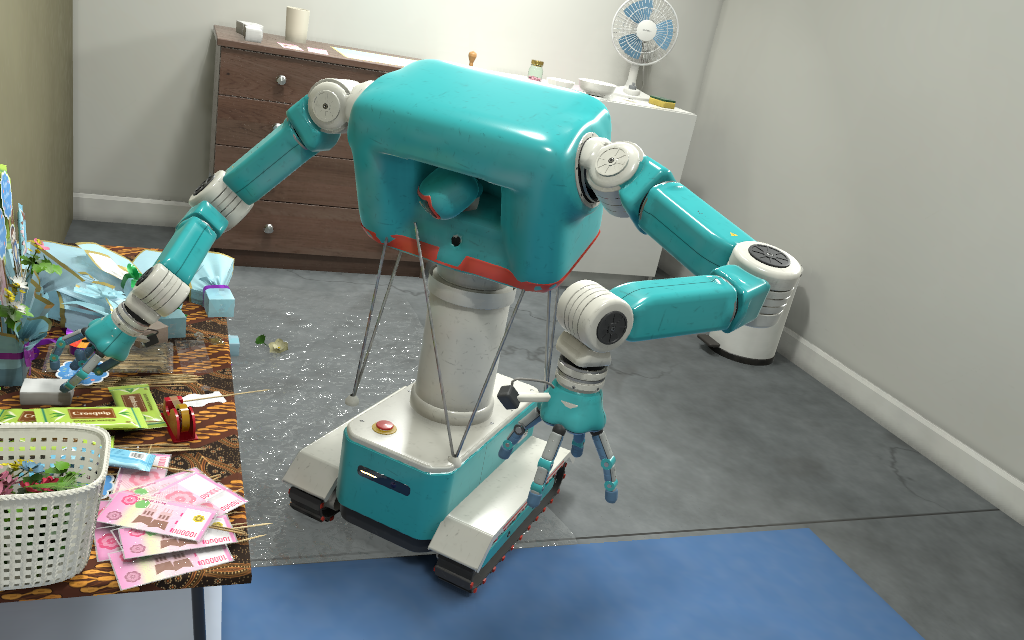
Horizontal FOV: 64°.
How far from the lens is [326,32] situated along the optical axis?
3075 millimetres

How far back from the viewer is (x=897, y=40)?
2.68 m

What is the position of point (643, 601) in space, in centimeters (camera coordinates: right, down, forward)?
(25.8, 55.3, 162.0)

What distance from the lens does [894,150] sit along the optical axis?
2677 millimetres

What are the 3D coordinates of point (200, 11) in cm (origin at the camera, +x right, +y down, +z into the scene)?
(-109.8, -108.8, 290.8)

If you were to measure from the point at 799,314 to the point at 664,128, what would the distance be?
2.875 feet

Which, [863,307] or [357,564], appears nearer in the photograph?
[357,564]

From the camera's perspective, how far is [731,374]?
9.290 ft

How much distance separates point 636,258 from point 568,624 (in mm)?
2091

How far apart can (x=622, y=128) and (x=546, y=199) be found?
76.27 inches

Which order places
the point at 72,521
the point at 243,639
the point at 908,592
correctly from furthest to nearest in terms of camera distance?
the point at 908,592
the point at 243,639
the point at 72,521

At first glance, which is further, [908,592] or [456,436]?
[908,592]

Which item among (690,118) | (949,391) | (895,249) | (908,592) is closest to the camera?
(908,592)

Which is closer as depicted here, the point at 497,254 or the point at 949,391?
the point at 497,254

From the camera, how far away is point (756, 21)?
10.990 feet

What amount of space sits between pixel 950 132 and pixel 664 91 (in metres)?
1.40

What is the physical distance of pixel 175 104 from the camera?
3.00m

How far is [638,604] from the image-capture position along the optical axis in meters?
1.61

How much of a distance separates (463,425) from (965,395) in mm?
1610

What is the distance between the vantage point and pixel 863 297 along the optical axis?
2.77 meters

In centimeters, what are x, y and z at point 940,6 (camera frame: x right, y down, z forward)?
(131.8, -96.4, 253.6)

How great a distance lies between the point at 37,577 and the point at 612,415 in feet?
5.31

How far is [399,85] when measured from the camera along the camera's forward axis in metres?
1.42
